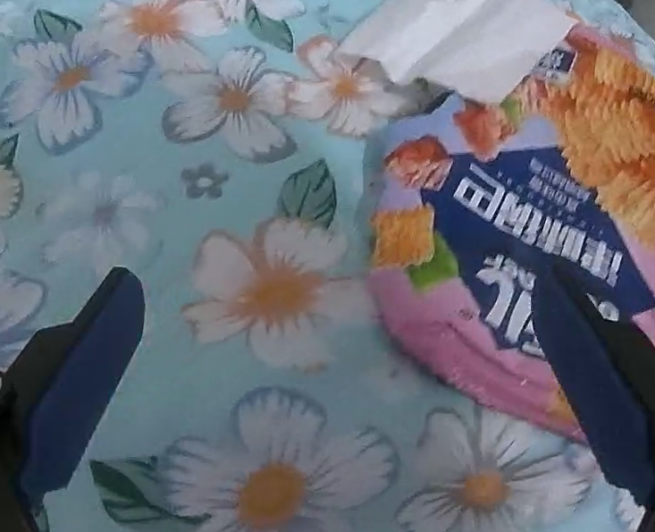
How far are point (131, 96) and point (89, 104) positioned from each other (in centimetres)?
1.9

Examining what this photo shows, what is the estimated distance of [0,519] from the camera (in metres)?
0.054

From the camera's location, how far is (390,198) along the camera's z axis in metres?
0.209

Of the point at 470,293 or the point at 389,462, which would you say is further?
the point at 470,293

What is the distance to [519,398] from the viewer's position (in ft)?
0.588

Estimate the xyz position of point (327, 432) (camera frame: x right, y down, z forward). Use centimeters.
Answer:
(0.0, 5.1, 16.3)

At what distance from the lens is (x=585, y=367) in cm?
9.0

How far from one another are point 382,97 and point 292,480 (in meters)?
0.184

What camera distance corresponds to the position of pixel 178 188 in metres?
0.202

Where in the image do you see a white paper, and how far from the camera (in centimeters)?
[463,35], 25.3 centimeters

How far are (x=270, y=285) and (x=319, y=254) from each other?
0.023 m

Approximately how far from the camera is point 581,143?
236 mm

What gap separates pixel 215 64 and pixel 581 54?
0.188 metres

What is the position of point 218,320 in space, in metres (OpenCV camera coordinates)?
(-0.035, 0.019, 0.177)

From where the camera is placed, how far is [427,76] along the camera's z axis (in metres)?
0.241

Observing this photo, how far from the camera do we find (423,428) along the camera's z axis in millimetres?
170

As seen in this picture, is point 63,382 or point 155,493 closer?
point 63,382

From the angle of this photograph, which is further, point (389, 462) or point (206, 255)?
point (206, 255)
